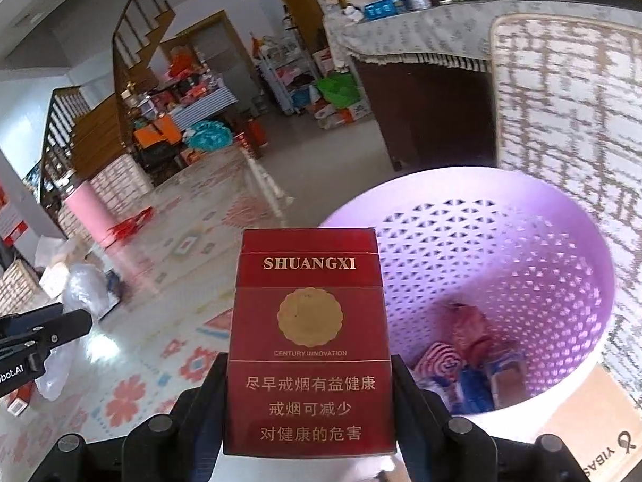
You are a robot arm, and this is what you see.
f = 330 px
Would the red box go between two walls 4.2 in apart? -> Yes.
At what distance from the camera does the red box appear (inches)? -> 3.9
